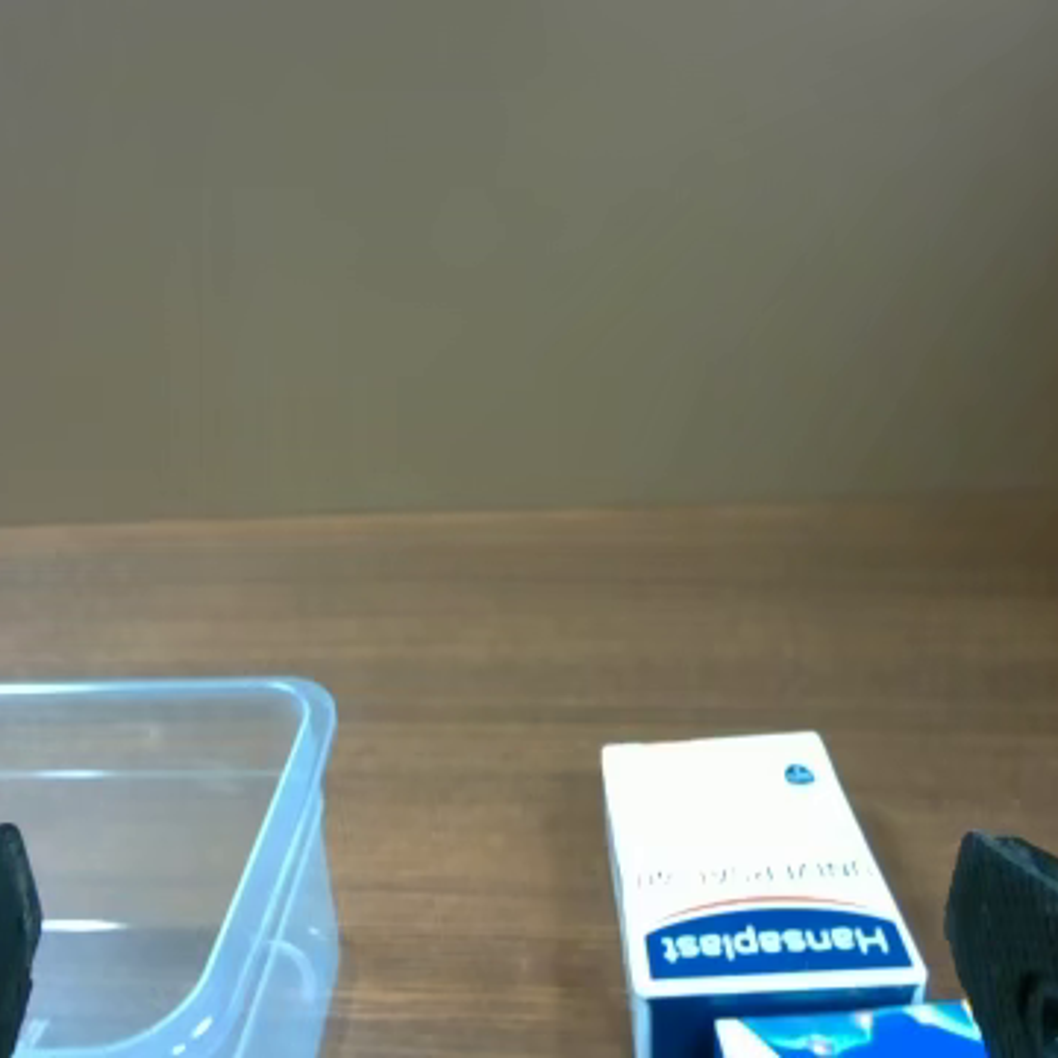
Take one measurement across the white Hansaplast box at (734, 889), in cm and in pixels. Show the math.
Actual size ≈ 8.0 cm
Edge pixels: (617, 905), (876, 872)
Size in the image = sqrt((876 - 617)^2 + (905 - 872)^2) = 261 px
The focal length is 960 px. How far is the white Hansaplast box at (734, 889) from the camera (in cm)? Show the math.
Distance from the camera = focal length * actual size / size in the image = 960 * 8.0 / 261 = 29.4 cm
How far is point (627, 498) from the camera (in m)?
0.634
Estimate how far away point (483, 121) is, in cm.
53.3
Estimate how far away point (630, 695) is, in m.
0.445
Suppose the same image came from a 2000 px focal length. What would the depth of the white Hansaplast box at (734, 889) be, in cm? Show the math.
Distance from the camera = focal length * actual size / size in the image = 2000 * 8.0 / 261 = 61.3 cm
